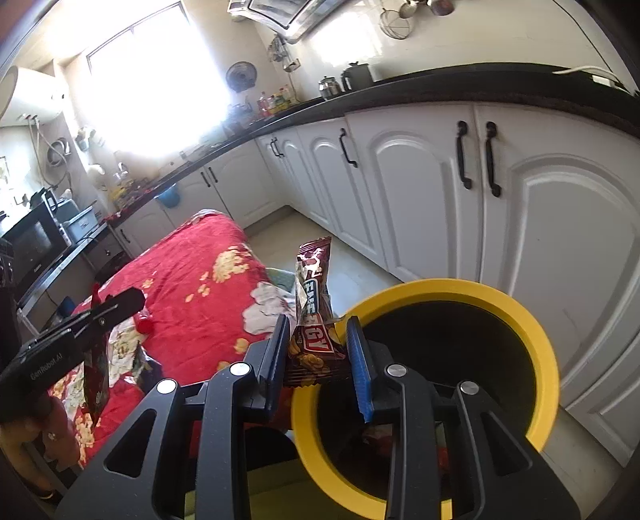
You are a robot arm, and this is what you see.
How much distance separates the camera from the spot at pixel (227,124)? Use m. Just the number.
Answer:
1.833
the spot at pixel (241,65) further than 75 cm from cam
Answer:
yes
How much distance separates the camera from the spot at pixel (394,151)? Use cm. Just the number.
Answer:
51.0
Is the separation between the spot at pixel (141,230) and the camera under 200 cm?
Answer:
yes
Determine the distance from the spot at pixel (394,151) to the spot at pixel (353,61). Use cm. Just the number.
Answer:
100.9
